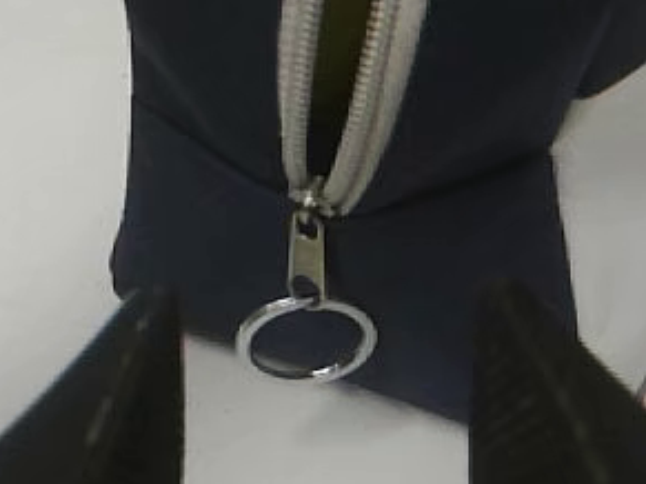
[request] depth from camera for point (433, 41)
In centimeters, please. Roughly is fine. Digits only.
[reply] 18
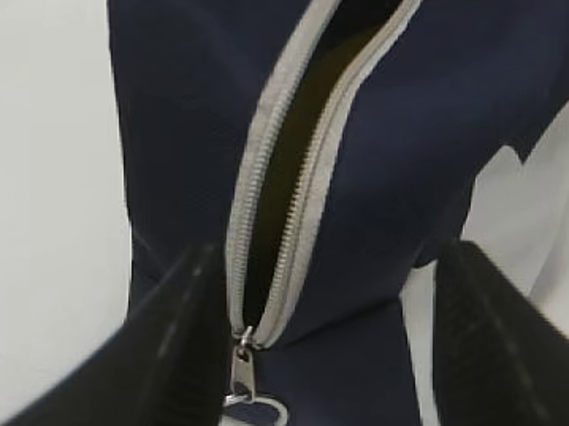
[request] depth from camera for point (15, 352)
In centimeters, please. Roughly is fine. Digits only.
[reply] 36
